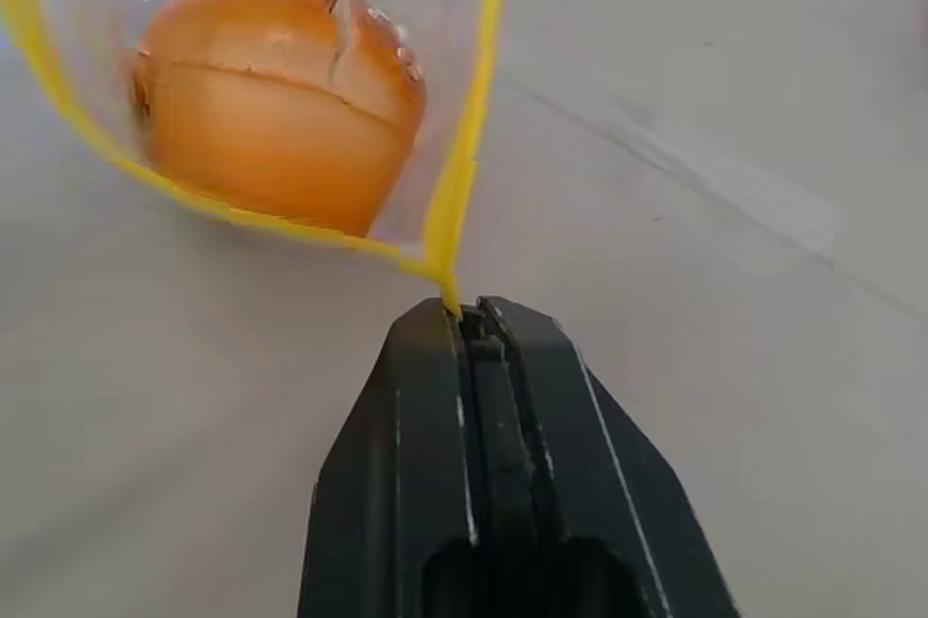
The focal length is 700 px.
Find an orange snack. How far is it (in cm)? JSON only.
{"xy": [277, 94], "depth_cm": 13.2}
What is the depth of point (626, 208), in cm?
20.7
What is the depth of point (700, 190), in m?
0.22
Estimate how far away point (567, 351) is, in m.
0.07
